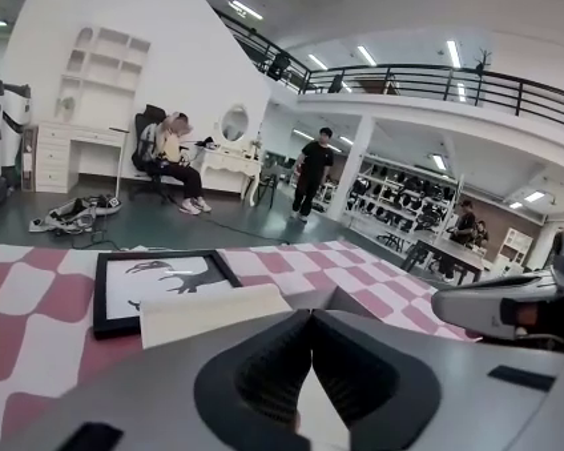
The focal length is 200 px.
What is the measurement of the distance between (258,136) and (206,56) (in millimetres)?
1541

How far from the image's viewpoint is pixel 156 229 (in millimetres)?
1822

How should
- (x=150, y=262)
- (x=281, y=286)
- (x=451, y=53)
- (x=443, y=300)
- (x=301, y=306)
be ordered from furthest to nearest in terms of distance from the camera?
(x=451, y=53)
(x=281, y=286)
(x=150, y=262)
(x=301, y=306)
(x=443, y=300)

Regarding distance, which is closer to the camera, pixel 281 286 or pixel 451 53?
pixel 281 286

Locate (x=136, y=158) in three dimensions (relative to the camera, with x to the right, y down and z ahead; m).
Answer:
(-1.861, -0.804, 2.239)

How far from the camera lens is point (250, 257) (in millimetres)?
444

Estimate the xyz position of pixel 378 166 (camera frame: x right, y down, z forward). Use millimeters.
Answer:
(1991, -1215, 3786)

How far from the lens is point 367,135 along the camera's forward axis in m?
3.487

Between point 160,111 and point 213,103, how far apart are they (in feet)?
2.604

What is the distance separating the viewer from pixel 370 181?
375.1cm

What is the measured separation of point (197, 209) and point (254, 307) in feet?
8.128

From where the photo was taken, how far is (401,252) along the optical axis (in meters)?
3.661

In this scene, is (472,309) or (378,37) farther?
(378,37)

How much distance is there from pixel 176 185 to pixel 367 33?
17.176 feet

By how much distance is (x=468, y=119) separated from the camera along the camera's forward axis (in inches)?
81.69

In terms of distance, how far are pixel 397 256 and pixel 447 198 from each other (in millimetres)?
1400

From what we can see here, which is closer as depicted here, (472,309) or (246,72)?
(472,309)

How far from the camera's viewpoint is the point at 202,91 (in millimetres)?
2521

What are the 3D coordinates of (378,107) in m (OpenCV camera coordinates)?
(1.815, -2.285, 3.231)

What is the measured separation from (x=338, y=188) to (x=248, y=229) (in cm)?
236.5

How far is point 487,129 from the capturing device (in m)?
1.894

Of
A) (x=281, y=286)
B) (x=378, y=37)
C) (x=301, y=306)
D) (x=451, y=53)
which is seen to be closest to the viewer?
(x=301, y=306)

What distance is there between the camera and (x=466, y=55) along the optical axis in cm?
224.3
